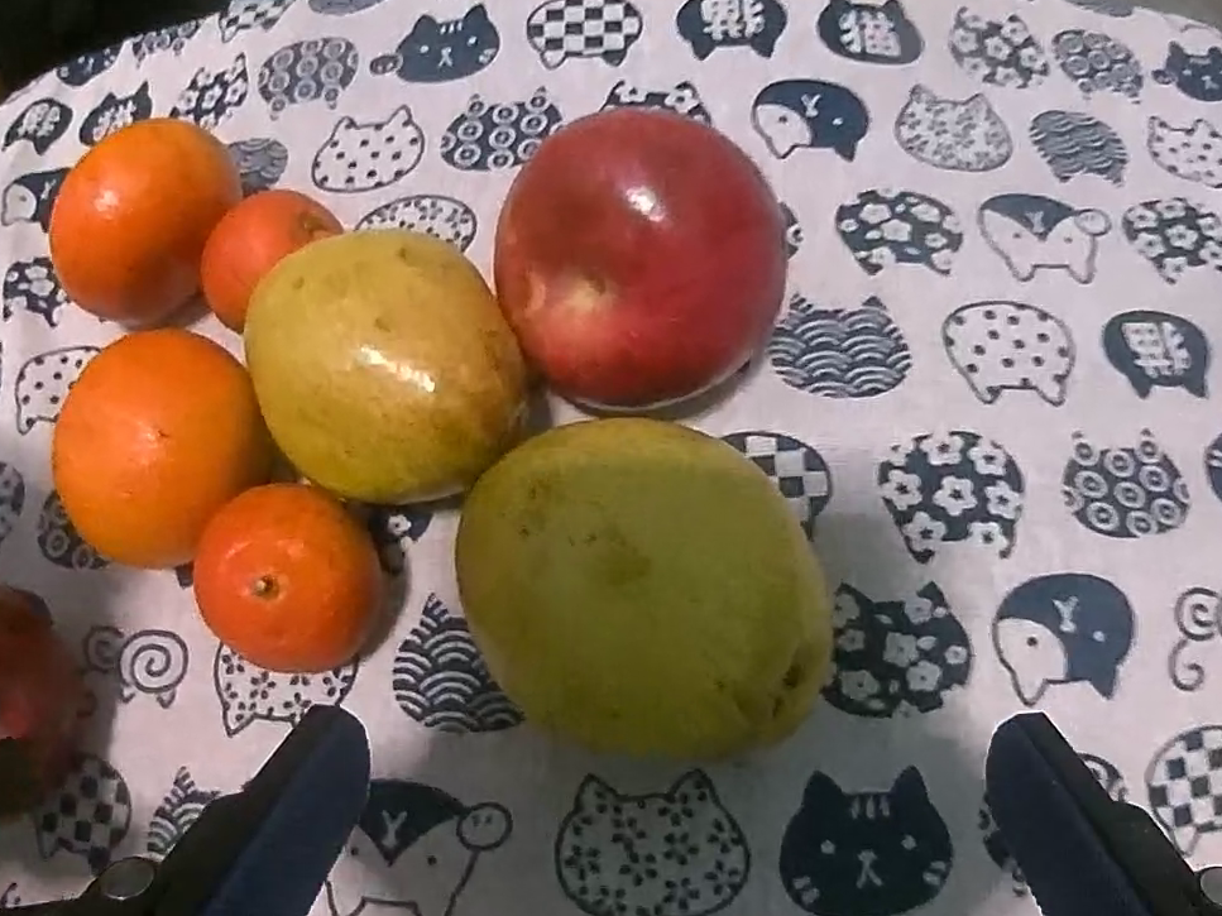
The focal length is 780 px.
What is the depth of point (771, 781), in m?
0.170
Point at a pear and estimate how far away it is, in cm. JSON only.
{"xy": [642, 585], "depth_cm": 12.8}
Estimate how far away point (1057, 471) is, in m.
0.199
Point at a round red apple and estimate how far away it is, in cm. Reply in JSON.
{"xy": [642, 233], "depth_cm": 15.5}
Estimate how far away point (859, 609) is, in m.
0.187
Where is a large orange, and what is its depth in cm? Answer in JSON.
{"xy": [157, 444], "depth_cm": 15.1}
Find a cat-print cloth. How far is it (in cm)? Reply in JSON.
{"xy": [1084, 403], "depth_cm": 20.6}
